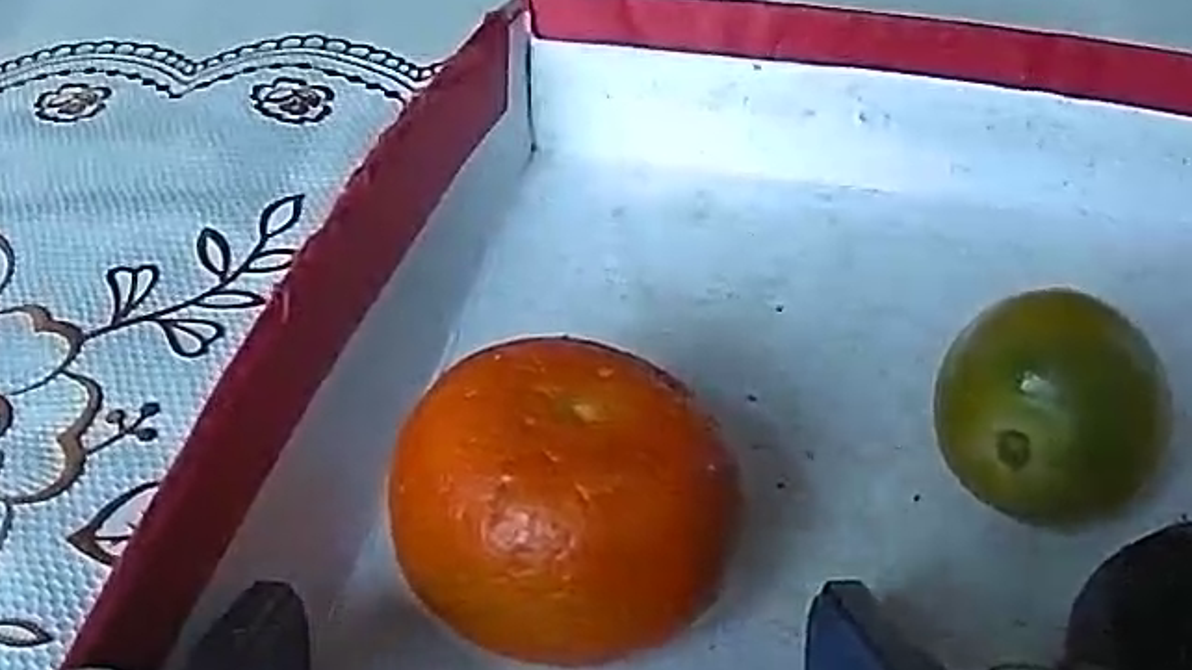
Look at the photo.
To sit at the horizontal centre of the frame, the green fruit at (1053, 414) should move left.
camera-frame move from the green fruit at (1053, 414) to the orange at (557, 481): 6.5 cm left, 0.5 cm down and 1.8 cm back
